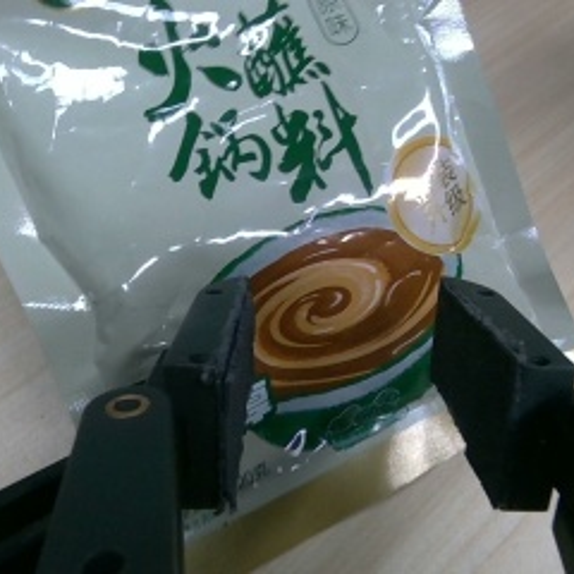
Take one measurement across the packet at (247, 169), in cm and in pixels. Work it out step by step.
True size: about 12.9 cm
Endpoints: (12, 280), (477, 61)
Apparent size = sqrt((477 - 12)^2 + (280 - 61)^2) = 514 px
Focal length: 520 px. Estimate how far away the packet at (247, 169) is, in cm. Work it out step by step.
Depth = focal length * true size / apparent size = 520 * 12.9 / 514 = 13.1 cm
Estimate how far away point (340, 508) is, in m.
0.129
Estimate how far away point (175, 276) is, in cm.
11.2
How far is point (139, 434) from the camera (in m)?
0.062
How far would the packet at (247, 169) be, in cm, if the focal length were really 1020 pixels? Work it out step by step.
Depth = focal length * true size / apparent size = 1020 * 12.9 / 514 = 25.6 cm
